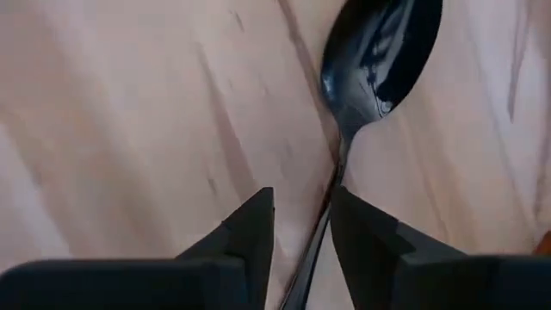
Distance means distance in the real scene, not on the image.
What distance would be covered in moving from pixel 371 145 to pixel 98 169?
0.122 m

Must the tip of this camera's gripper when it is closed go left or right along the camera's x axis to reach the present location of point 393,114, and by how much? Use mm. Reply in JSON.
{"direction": "right", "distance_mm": 46}

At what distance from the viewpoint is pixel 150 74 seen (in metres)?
0.115

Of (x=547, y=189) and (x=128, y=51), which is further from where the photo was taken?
(x=547, y=189)

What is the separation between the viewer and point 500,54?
132 mm

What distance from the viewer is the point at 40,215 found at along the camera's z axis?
120 millimetres

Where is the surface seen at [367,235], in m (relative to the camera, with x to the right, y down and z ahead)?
(0.024, 0.020, 0.071)

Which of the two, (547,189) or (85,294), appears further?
(547,189)

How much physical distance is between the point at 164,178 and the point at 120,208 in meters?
0.024

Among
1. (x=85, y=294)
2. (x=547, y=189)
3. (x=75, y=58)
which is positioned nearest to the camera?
(x=85, y=294)

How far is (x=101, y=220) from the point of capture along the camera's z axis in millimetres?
122

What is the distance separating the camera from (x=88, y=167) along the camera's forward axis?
0.119 m

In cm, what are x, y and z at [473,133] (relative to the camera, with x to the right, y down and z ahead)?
(9.9, -1.1, 13.7)

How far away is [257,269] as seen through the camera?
0.218 ft

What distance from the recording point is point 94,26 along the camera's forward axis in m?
0.110

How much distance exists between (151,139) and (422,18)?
0.399 feet

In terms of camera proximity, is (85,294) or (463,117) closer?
(85,294)

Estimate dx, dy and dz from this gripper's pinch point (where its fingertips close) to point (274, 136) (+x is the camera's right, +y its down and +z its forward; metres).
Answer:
(-0.010, -0.027, 0.014)

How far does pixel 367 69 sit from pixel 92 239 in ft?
0.459

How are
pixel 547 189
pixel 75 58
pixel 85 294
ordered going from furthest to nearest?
pixel 547 189 > pixel 75 58 > pixel 85 294

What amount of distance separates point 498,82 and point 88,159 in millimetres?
193

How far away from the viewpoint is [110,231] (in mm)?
123

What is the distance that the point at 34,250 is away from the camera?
12.2 cm

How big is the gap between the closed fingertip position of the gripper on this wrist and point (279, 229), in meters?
0.026

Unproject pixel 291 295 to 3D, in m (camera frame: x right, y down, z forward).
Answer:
(0.009, 0.067, 0.133)

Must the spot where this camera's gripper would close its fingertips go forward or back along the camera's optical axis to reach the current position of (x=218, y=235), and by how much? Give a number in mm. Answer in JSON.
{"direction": "back", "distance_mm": 42}

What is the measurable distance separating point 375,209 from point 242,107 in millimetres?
68
